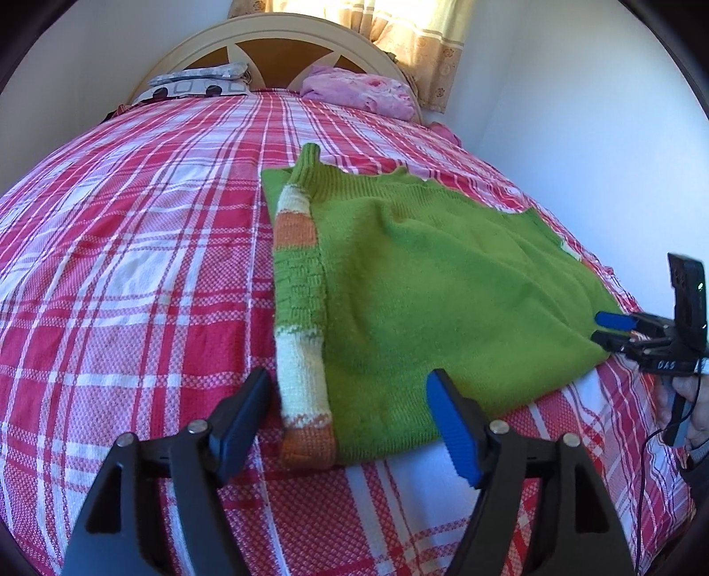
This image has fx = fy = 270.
What distance is there between the spot at [372, 71] and the red-and-white plaid cover at [133, 248]?
The real-world distance between the spot at [372, 71] and the red-and-white plaid cover at [133, 248] is approximately 172.5 cm.
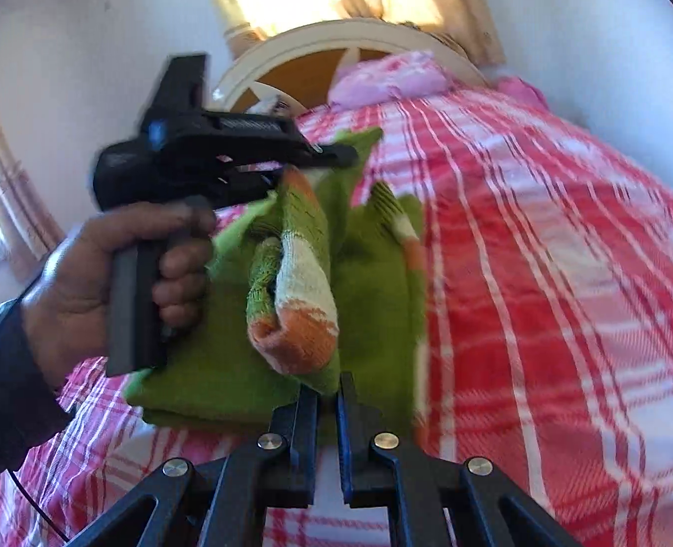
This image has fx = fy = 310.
What distance is there between the green sweater at [369, 278] and the plaid bed at [544, 282]?
The real-world distance between the green sweater at [369, 278] and the plaid bed at [544, 282] is approximately 12.9 cm.
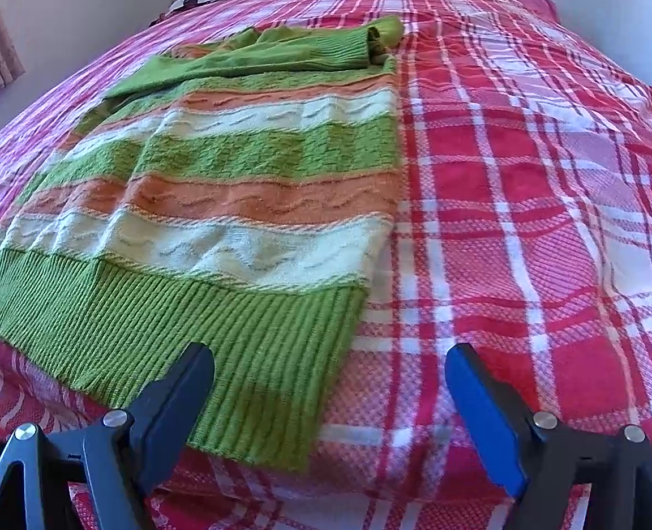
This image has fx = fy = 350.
What distance is there between the spot at [419, 0] and the spot at [515, 379]?
The real-world distance between the spot at [419, 0] and the spot at [515, 379] is approximately 90.8 cm.
